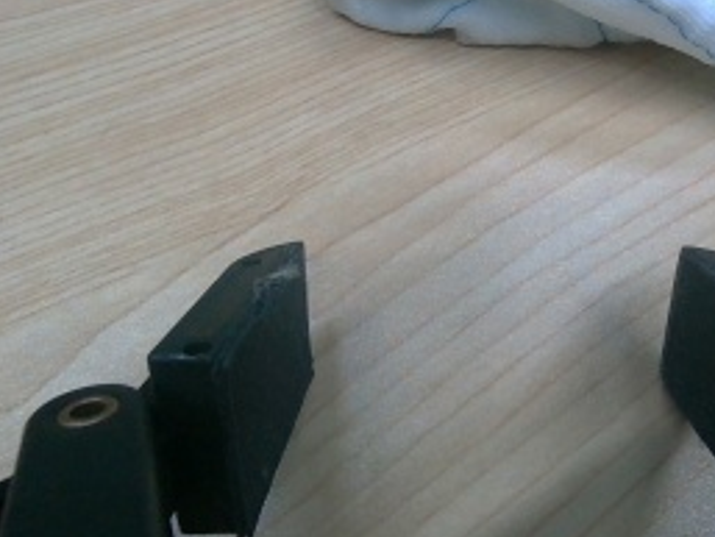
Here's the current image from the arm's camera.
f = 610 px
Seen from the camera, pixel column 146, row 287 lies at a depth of 12 centimetres.
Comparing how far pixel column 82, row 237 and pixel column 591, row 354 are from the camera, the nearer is pixel column 591, row 354.
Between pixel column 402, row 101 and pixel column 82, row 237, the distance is 7 centimetres.
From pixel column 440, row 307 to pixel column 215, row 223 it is 5 centimetres.
